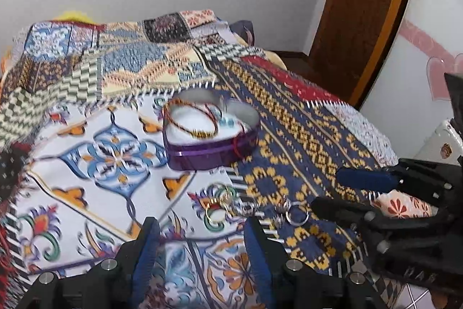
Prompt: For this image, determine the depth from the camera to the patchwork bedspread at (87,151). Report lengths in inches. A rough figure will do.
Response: About 7 inches from the camera.

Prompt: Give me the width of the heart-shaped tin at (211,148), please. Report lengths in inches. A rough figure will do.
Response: Something like 3 inches.

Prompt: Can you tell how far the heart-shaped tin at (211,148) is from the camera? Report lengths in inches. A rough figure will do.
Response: 8 inches.

